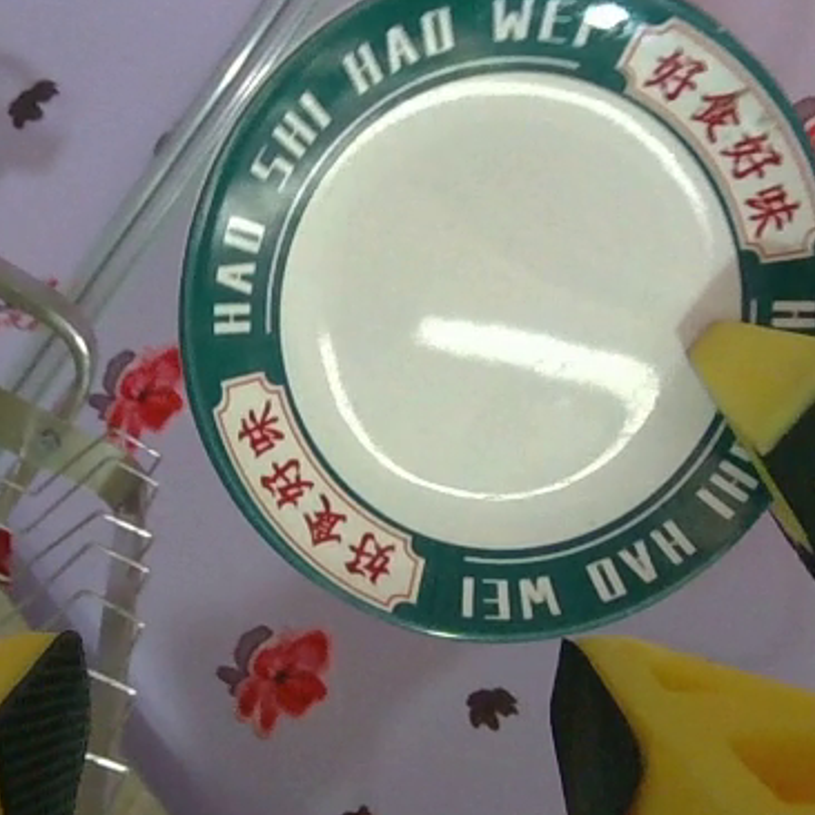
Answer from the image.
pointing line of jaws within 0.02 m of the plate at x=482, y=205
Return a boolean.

False

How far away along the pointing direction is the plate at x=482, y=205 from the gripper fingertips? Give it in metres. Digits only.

0.167

